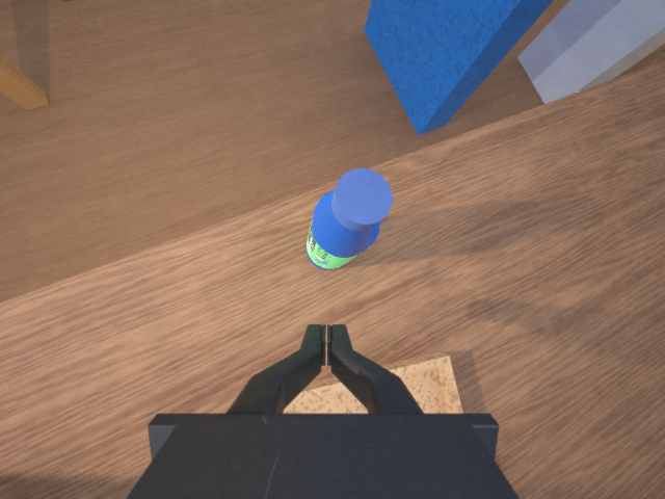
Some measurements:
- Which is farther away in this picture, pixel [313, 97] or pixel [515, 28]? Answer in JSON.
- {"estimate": "pixel [313, 97]"}
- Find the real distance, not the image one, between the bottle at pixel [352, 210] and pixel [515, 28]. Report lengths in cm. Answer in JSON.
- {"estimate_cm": 91.0}
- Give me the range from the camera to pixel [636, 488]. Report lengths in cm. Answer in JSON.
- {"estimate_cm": 27.4}
